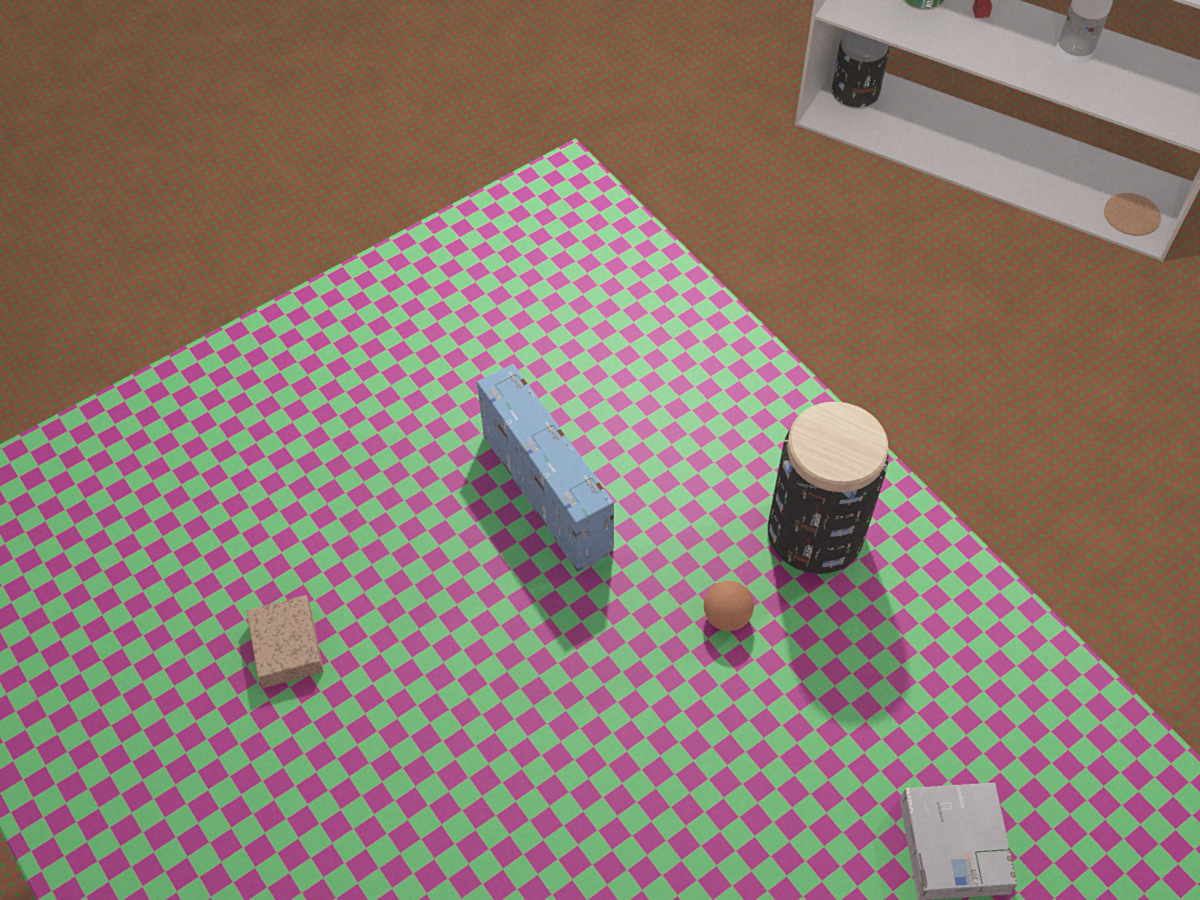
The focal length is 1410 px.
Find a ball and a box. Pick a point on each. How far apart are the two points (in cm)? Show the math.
Ball: at (728, 605), depth ≈ 118.1 cm
Box: at (284, 641), depth ≈ 118.4 cm
Offset across the image ≈ 37.3 cm
Depth offset = 118.4 - 118.1 = 0.3 cm
Straight-line distance = √(offset across the image² + depth offset²) = √(37.3² + 0.3²) = 37.3 cm
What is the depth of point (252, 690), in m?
1.184
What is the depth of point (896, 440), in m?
2.148
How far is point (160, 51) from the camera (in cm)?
261.6
